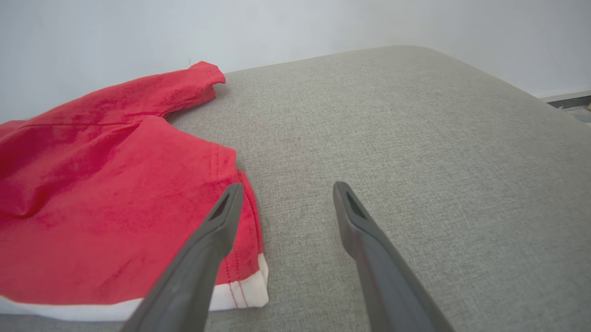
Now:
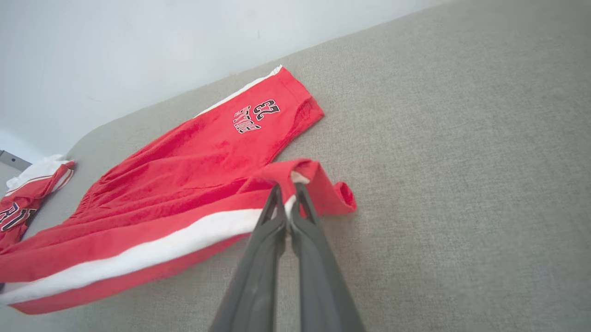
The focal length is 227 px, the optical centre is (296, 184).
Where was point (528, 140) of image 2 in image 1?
[420, 117]
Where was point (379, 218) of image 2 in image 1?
[292, 180]
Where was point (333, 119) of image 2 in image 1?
[251, 107]
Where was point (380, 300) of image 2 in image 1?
[292, 263]
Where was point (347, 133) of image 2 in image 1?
[264, 116]
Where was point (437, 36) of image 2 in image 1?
[344, 62]
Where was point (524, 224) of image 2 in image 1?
[428, 174]
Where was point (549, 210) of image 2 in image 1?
[447, 162]
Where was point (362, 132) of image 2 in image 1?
[278, 115]
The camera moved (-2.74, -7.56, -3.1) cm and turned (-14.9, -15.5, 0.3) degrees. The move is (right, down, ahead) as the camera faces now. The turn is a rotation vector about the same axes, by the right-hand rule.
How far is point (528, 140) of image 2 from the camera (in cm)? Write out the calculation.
In image 1: (420, 117)
Lens distortion: too large to triangulate
Depth: about 18.3 cm
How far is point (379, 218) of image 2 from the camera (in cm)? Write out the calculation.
In image 1: (292, 180)
Lens distortion: small
With the camera's turn undone = (292, 180) rotated by (14.9, 15.5, -0.3) degrees = (356, 118)
Disparity in y = 118 - 218 = -100 px
Pixels from centre = 118 - 184 = -66 px
Depth = (focal length * move down - pixels from centre * move ahead) / disparity = (227 * (-7.56) - (-66) * (-3.1)) / (-100) = (-1716.12 - 204.6) / (-100) = -1920.72 / (-100) = 19.2 cm
